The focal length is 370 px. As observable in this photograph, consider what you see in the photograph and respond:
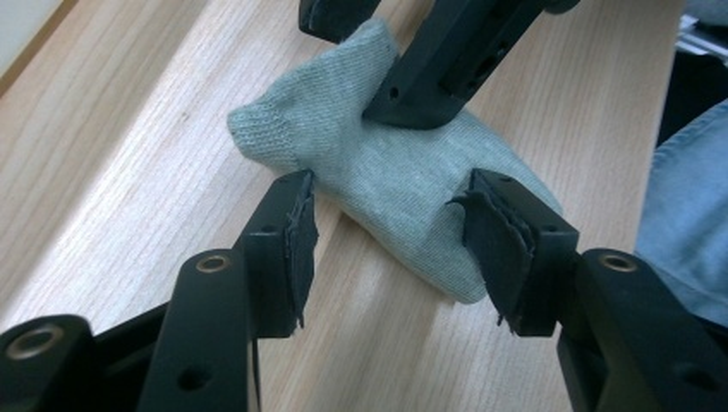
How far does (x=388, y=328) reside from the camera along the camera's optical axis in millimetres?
115

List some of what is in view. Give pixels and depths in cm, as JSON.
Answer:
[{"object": "sock", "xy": [387, 181], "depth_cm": 11.4}, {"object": "blue sleeve", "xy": [687, 224], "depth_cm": 18.6}]

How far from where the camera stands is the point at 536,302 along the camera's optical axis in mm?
75

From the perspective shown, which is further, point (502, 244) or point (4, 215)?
point (4, 215)

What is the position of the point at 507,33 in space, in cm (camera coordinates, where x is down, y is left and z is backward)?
(-4.0, -3.3, -8.6)

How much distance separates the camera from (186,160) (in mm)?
125

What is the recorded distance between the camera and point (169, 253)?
0.382 ft

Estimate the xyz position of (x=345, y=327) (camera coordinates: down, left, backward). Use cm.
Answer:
(3.7, 0.6, -11.4)

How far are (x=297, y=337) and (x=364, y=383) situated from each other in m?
0.024

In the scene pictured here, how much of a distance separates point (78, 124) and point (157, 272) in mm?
59

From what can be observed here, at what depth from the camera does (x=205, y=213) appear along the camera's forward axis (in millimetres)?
120

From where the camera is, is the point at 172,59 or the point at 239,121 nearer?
the point at 239,121

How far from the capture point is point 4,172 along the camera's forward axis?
120 millimetres

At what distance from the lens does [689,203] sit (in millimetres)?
186

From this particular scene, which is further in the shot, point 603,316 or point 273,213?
point 273,213

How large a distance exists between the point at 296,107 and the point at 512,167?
0.064m

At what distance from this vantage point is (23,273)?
4.41 inches
